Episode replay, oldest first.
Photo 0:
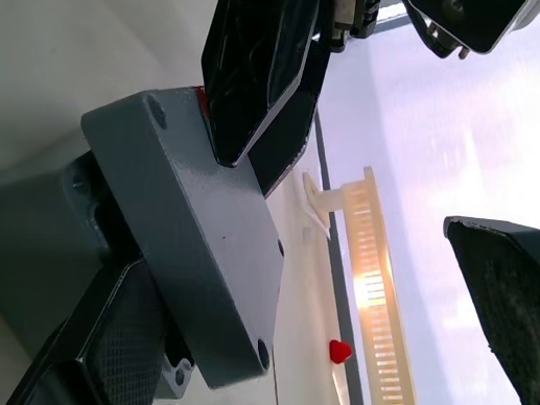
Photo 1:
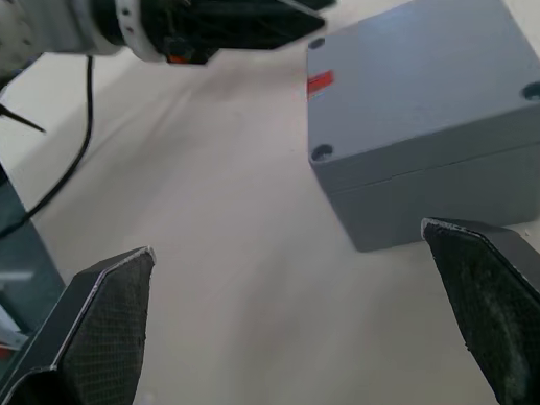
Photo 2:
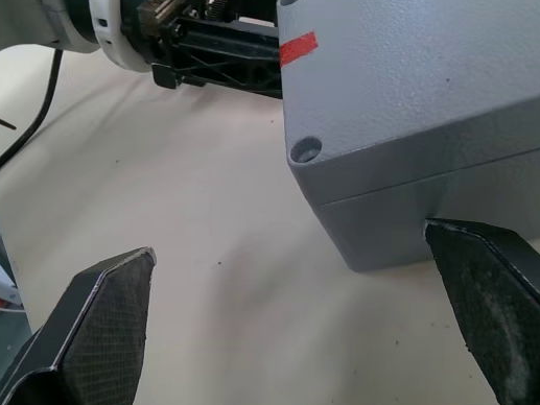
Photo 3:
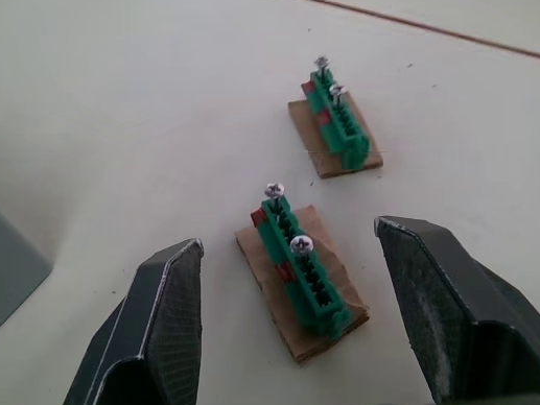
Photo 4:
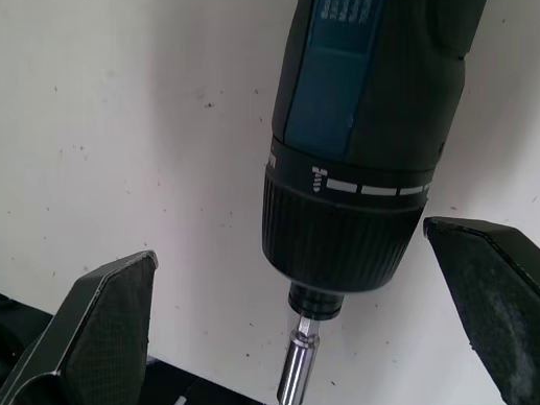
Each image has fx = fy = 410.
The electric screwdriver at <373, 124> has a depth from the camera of 82 mm.
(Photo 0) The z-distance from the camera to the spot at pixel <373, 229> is 519 mm.
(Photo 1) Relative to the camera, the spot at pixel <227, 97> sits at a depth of 292 mm.
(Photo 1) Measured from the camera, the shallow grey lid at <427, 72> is 131 mm away.
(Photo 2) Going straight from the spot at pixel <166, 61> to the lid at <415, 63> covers 112 mm.
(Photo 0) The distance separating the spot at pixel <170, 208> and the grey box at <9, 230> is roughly 39 mm.
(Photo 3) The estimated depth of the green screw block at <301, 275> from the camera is 111 mm.
